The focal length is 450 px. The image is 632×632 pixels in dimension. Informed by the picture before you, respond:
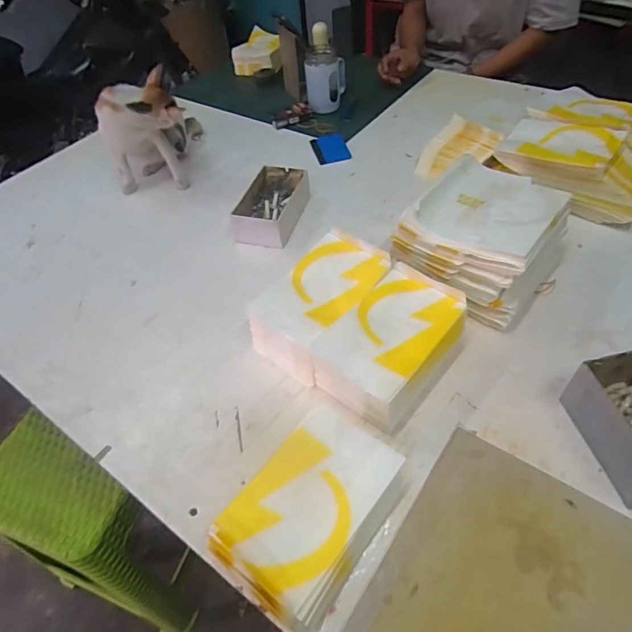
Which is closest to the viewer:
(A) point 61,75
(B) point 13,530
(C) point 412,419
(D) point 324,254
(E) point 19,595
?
(C) point 412,419

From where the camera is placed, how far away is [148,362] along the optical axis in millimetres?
646

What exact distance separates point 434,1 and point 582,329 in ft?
3.44

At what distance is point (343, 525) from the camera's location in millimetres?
424

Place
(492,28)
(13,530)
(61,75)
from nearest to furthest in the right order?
1. (13,530)
2. (492,28)
3. (61,75)

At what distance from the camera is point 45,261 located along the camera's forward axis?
2.673 feet

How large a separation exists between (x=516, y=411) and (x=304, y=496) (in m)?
0.28

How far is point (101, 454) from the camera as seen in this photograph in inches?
21.83

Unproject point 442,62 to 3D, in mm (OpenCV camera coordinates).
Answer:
(371, -744, 1311)

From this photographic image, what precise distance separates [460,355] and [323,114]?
28.63 inches

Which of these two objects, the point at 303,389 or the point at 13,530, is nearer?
the point at 303,389

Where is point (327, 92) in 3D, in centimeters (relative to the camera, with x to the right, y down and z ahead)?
(2.6, -52.3, 104.2)

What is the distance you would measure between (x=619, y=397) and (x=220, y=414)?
48.8cm

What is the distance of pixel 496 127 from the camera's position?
0.85m

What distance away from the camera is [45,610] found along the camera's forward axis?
104.5cm

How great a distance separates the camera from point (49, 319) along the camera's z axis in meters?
0.72

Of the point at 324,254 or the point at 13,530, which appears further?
the point at 13,530

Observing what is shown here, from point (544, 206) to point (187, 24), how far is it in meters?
2.48

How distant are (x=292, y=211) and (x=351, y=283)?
0.25 meters

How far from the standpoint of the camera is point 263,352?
64.1 cm

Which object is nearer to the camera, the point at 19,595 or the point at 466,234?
the point at 466,234

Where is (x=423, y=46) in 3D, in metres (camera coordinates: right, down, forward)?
(0.314, -0.789, 1.305)

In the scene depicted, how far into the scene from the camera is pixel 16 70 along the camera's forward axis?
61.96 inches
